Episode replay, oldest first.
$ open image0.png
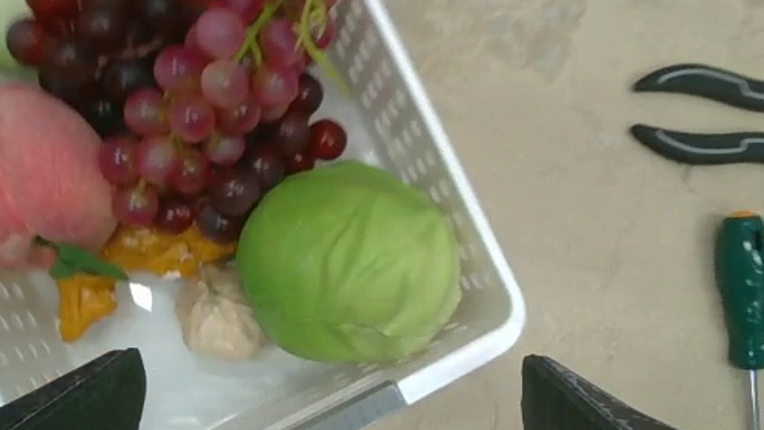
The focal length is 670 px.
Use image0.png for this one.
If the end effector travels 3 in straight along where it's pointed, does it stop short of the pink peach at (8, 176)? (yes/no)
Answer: Yes.
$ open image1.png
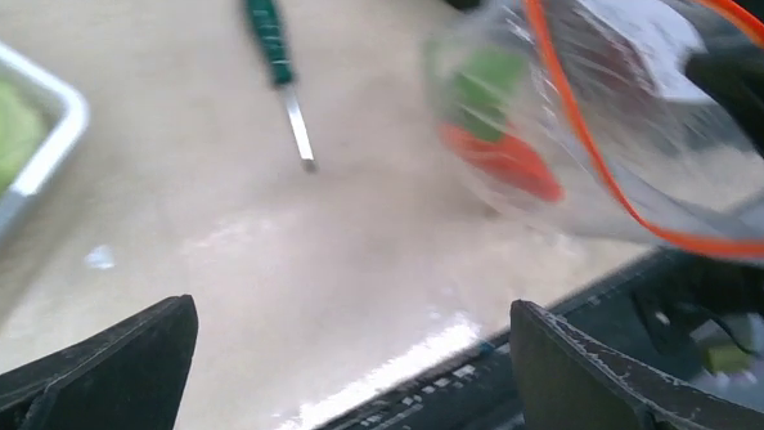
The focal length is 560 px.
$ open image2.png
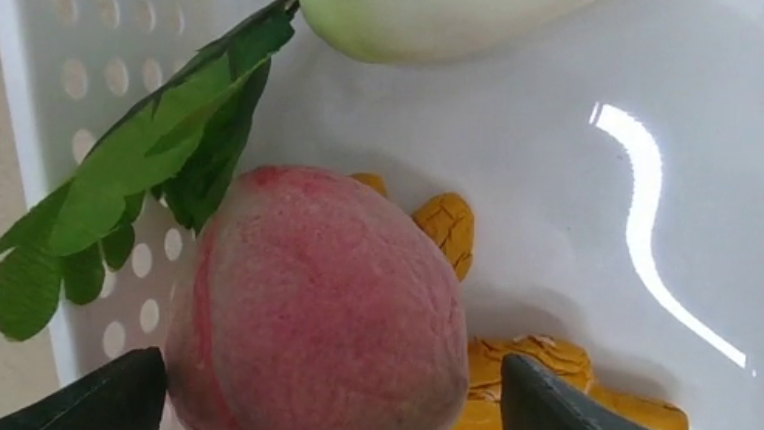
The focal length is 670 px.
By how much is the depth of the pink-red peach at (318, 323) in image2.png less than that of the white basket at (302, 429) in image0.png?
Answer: 5.6 in.
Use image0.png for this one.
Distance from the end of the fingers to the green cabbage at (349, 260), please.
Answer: About 4.4 in.
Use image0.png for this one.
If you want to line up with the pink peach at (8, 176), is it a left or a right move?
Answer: Left.
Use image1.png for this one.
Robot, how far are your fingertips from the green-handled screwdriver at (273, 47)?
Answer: About 13.5 in.
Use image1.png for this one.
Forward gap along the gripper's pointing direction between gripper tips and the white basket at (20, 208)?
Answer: About 5.0 in.
